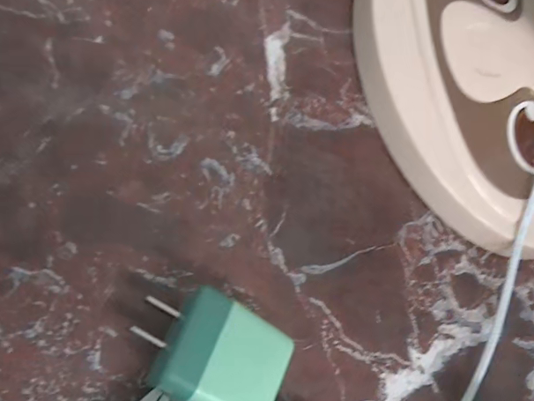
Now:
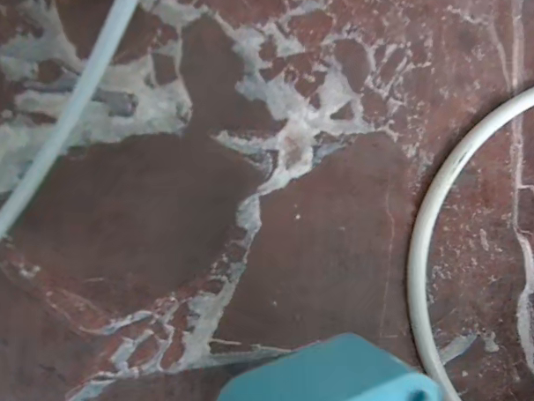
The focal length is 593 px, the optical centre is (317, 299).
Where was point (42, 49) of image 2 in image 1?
[446, 305]
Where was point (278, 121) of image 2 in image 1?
out of view
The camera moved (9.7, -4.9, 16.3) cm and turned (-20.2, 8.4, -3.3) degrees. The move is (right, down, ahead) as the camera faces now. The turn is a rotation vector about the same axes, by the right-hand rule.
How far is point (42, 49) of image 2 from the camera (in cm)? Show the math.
Same point in image 1: (446, 305)
Lens distortion: small, but non-square pixels can throw off triangulation
Depth by eye ≈ 15.1 cm
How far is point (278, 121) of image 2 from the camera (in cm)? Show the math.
Same point in image 1: out of view, so can't triangulate
Depth by eye ≈ 19.6 cm
